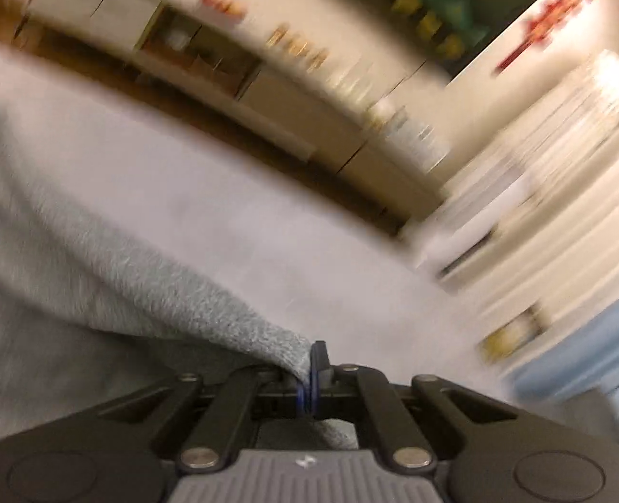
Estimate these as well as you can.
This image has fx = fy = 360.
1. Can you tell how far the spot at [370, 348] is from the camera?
The spot at [370, 348] sits about 17.1 in away.
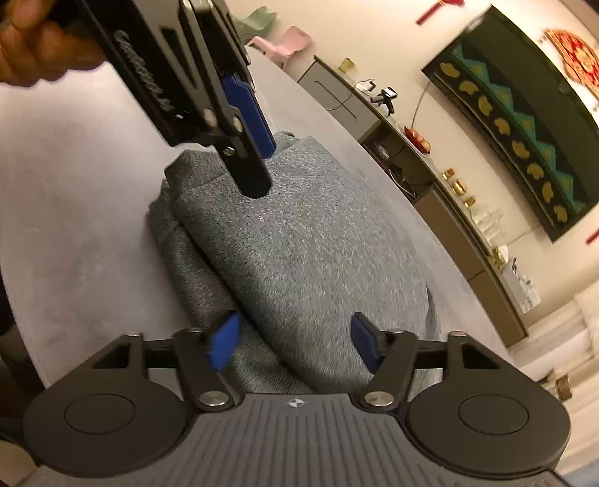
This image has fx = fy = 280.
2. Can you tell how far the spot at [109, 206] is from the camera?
The spot at [109, 206] sits about 7.1 in away.
